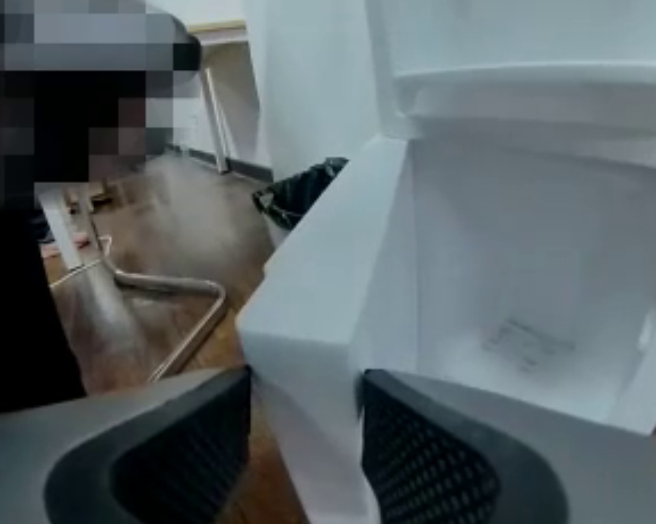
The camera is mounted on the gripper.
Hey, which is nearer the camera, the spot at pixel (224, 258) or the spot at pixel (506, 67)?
The spot at pixel (506, 67)

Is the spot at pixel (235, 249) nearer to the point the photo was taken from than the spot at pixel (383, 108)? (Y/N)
N

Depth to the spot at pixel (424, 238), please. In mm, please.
Approximately 322 millimeters

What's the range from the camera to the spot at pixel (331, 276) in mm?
Approximately 127 millimeters

